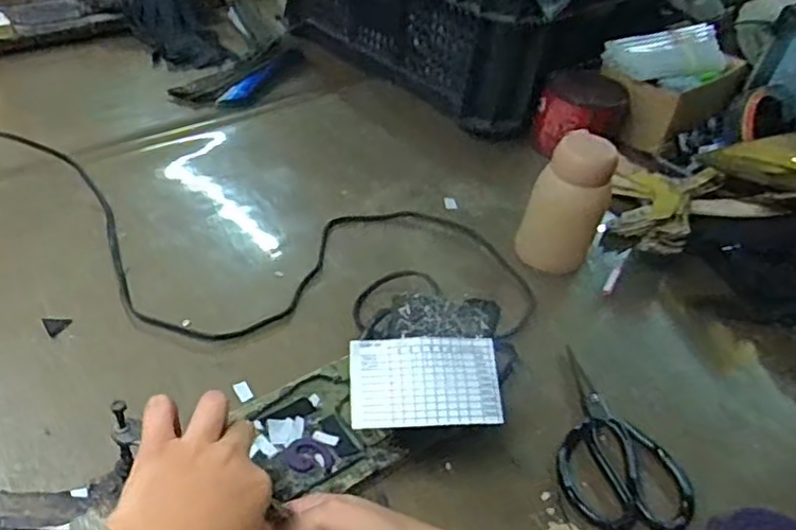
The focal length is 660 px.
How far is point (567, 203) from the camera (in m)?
0.648
